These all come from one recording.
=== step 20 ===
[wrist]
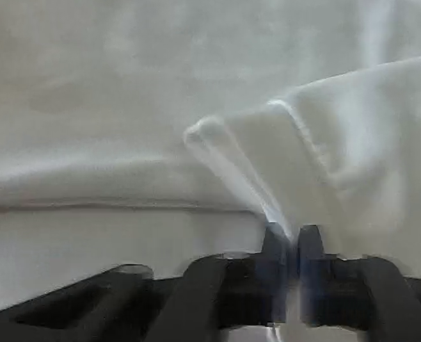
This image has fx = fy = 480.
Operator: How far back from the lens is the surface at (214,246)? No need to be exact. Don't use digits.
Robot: one hundred sixty-two millimetres
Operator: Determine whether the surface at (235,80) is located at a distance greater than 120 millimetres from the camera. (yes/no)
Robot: yes
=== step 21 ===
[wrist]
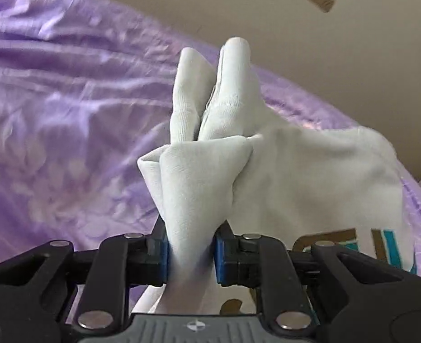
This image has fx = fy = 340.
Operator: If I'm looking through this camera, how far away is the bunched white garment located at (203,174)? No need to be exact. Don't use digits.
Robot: one hundred forty millimetres
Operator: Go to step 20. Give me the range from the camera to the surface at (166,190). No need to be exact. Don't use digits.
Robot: one hundred sixty-two millimetres
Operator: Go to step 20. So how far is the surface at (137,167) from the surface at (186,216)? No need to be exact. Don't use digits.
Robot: twenty-four millimetres
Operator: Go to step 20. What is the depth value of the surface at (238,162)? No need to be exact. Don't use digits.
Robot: one hundred fifty-three millimetres
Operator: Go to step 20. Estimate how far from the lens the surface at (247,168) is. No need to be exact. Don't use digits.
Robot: one hundred fifty-three millimetres
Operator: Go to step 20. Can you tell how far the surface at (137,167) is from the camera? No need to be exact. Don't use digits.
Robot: one hundred sixty-two millimetres
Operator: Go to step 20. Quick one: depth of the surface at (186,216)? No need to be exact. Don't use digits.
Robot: one hundred sixty-five millimetres
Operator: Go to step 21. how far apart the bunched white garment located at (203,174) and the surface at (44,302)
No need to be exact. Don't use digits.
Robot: eighty-six millimetres
